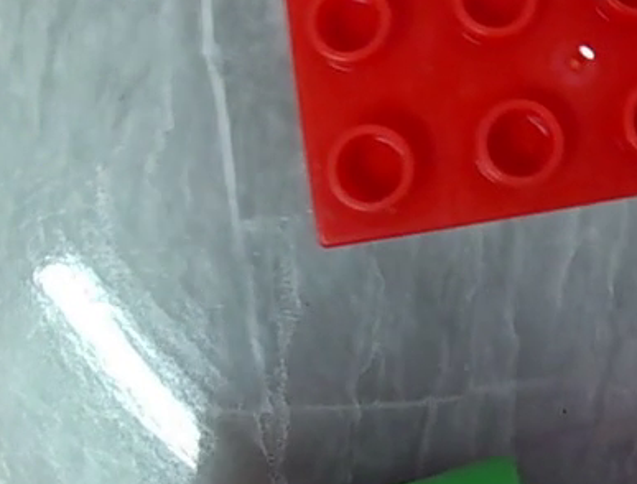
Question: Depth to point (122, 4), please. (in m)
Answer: Approx. 0.102 metres

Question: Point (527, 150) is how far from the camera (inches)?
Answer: Approx. 2.8 inches

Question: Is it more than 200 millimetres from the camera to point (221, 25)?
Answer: No

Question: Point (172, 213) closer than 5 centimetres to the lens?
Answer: No

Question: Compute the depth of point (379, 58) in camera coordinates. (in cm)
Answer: Approx. 7.4 centimetres

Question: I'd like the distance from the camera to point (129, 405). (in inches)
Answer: Approx. 4.2 inches

